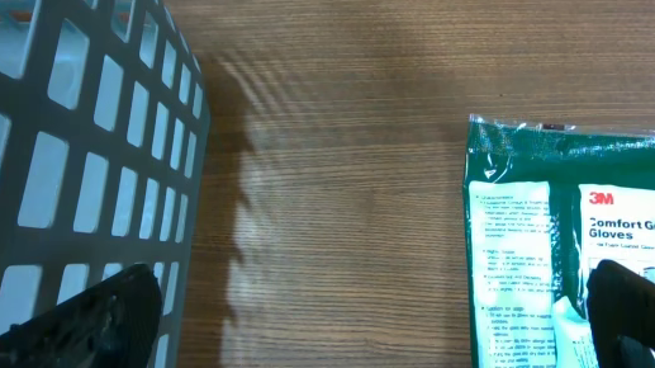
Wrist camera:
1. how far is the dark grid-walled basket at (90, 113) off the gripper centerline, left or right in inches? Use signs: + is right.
-3.9
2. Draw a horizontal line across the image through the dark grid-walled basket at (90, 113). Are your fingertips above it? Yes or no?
no
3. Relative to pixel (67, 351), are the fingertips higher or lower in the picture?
higher
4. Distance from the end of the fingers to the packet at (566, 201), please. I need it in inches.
8.4
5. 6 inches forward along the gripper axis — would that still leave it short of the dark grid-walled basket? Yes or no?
no
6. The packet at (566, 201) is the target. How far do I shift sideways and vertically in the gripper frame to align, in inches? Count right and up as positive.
(4.9, -3.2)
